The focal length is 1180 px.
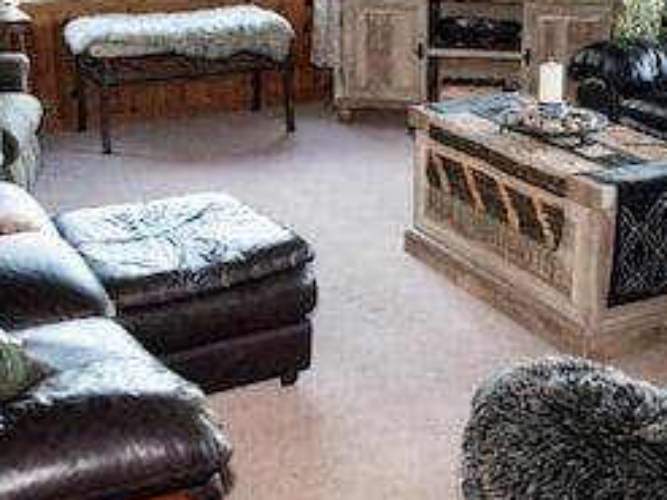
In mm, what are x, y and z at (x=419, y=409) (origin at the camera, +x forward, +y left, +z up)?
(3275, -238, -433)

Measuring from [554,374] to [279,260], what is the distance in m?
1.18

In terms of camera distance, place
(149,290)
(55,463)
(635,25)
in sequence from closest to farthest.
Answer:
(55,463) → (149,290) → (635,25)

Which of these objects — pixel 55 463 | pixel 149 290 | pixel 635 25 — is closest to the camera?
pixel 55 463

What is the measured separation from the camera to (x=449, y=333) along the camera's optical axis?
12.2 ft

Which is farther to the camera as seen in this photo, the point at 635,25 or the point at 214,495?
the point at 635,25

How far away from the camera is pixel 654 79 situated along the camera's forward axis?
4.71m

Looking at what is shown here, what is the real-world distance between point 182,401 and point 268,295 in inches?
36.2

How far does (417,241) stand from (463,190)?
0.37 meters

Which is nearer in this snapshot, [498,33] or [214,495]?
[214,495]

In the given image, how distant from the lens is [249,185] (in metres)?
5.10

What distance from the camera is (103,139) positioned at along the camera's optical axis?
18.2 ft

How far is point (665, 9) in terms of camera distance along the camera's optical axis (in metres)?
5.23

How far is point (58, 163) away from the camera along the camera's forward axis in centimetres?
535

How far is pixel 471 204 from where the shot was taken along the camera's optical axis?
3.95m

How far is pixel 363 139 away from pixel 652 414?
12.8ft

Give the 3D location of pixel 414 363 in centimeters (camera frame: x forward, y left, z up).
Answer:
(353, -24, -33)

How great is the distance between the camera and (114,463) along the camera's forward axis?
2142 mm

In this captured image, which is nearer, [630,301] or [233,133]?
[630,301]

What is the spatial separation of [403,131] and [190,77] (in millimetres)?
1109

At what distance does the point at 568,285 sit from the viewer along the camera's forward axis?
355cm

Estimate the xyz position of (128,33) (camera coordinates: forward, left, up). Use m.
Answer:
(5.43, 0.96, 1.01)

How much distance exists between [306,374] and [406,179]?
6.18 ft
